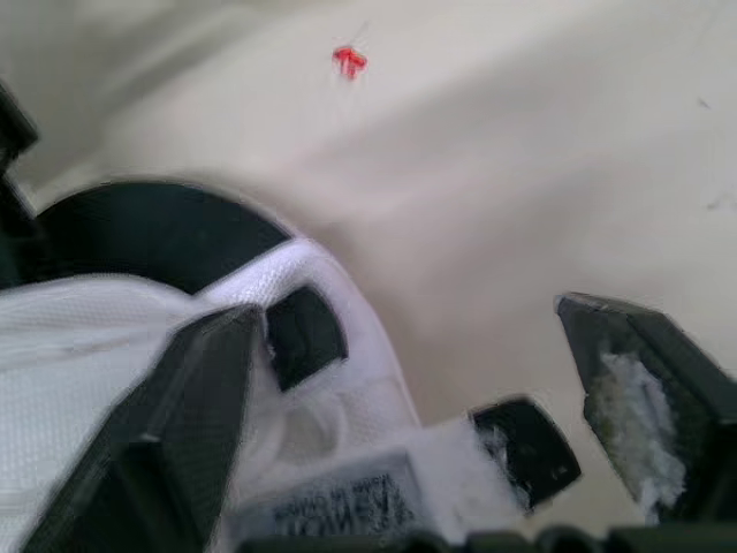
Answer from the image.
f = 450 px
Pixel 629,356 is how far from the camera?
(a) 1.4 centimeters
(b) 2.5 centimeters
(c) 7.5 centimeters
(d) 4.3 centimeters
(c)
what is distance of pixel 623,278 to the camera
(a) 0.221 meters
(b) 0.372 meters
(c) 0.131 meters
(c)
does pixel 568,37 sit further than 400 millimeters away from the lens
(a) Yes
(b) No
(b)
